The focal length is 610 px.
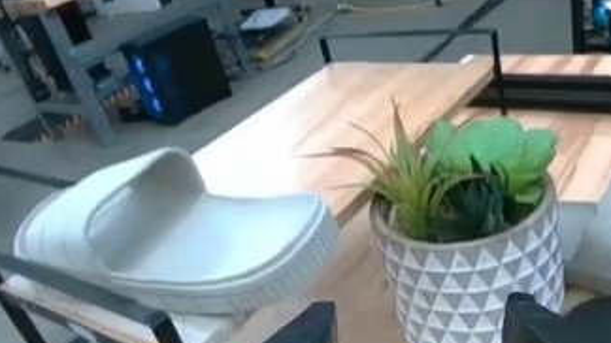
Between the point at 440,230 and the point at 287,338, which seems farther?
the point at 440,230

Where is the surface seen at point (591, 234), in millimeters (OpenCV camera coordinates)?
(226, 50, 463)

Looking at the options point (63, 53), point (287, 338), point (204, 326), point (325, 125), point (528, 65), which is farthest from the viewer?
point (63, 53)

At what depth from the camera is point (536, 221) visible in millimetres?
384

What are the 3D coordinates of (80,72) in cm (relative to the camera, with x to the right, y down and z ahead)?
(-124.1, -54.1, 355.7)

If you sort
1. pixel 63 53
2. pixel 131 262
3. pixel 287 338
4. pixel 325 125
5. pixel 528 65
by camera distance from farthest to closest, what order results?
pixel 63 53
pixel 528 65
pixel 325 125
pixel 131 262
pixel 287 338

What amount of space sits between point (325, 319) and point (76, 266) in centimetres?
30.5

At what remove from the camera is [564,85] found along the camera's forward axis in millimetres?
806

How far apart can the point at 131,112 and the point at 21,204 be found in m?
0.946

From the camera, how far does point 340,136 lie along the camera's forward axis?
1.700 ft

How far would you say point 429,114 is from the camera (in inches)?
20.09

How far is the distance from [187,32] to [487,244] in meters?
3.473

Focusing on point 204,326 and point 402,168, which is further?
point 402,168

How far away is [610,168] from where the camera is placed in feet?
2.067

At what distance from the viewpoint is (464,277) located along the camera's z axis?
388mm

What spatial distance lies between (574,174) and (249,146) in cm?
35.0

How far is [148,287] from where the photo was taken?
1.132 feet

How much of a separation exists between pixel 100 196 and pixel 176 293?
8.1 cm

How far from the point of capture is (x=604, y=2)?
241.1cm

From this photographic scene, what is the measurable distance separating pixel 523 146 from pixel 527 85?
45.9cm

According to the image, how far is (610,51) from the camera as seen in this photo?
2398 millimetres

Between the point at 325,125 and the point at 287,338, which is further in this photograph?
the point at 325,125

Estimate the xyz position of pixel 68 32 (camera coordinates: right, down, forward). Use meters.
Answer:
(-1.337, -0.780, 3.667)
